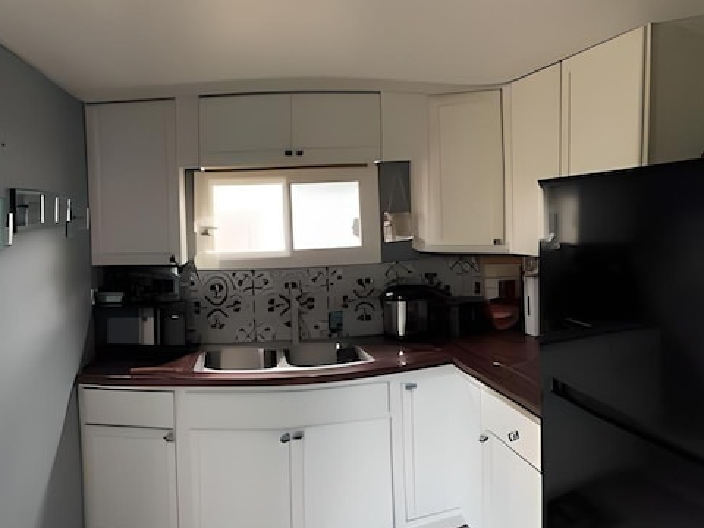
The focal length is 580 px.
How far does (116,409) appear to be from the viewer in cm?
245

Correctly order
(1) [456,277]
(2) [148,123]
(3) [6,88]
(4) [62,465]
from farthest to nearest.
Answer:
(1) [456,277]
(2) [148,123]
(4) [62,465]
(3) [6,88]

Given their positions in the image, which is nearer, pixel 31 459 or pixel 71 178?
pixel 31 459

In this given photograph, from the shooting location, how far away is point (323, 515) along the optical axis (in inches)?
97.8

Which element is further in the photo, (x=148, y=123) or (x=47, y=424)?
(x=148, y=123)

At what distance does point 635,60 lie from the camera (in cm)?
199

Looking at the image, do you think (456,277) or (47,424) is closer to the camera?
(47,424)

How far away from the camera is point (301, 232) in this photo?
297cm

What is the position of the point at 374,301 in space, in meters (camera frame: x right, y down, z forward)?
(0.12, 0.20, 3.16)

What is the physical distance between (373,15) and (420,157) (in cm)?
118

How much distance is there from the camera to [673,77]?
199cm

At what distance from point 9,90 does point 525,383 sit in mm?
2043

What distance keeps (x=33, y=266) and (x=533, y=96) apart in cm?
211

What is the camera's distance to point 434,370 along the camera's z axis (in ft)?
8.61

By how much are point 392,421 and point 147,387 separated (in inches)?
42.2

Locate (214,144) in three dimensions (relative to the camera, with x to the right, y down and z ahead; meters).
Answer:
(-0.63, -0.54, 2.67)

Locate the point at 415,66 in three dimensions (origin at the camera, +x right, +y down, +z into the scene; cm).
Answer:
(25, -77, 235)

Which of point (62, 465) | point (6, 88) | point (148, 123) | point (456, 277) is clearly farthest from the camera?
point (456, 277)

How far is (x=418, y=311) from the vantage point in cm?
295

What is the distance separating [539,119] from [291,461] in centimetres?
180

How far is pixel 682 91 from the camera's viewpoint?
2.01 metres

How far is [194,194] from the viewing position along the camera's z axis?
2.89 m

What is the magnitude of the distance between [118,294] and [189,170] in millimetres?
699
